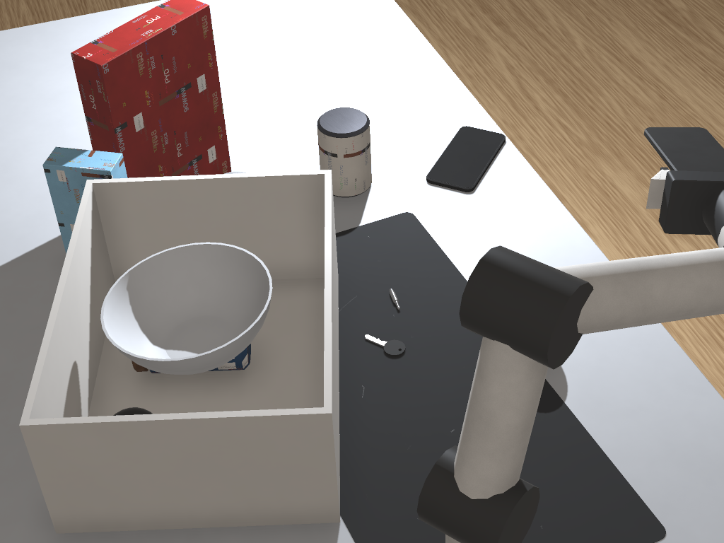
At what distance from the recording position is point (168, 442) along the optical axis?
3.655 feet

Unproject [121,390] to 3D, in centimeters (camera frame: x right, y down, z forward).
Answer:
(-28.6, 14.1, 135.5)

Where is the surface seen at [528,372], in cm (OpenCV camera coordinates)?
(13.2, 8.0, 90.5)

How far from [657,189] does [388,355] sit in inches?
15.86

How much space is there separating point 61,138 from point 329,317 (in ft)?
2.535

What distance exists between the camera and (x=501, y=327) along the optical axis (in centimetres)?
88.5

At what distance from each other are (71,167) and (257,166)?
0.355 meters

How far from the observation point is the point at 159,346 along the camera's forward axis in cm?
131.3

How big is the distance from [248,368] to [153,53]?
428 mm

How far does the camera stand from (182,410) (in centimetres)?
132.7

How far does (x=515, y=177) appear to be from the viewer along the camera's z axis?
1659mm

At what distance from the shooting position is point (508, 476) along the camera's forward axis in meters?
0.951

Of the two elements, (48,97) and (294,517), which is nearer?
(294,517)

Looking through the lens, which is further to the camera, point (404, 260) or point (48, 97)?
point (48, 97)

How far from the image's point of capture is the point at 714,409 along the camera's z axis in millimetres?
1305

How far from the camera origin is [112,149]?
1490mm

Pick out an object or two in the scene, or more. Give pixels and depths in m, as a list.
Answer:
- bowl (188, 307): 1.353 m
- phone (466, 159): 1.683 m

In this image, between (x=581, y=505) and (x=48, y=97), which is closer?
(x=581, y=505)
